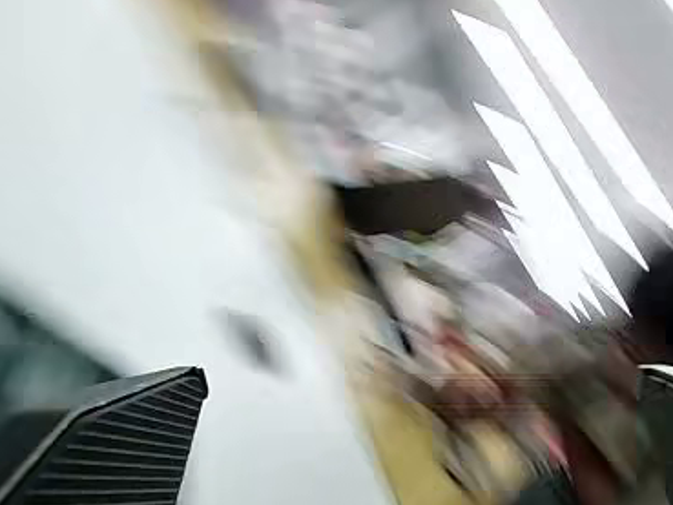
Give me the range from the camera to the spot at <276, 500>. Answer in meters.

0.285 m

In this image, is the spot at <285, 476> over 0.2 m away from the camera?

Yes

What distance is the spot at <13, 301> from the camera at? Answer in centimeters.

23.0 cm

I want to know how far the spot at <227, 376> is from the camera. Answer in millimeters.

323 mm

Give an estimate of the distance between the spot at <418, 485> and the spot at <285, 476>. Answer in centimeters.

26.1 cm

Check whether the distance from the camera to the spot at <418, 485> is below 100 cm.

Yes

